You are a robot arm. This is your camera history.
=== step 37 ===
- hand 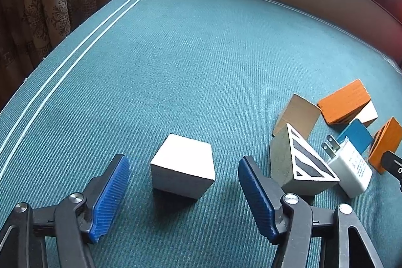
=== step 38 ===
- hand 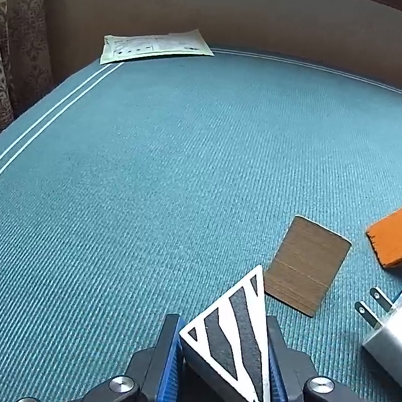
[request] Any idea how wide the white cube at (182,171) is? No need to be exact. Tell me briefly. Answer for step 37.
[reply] Best guess: 32 mm.
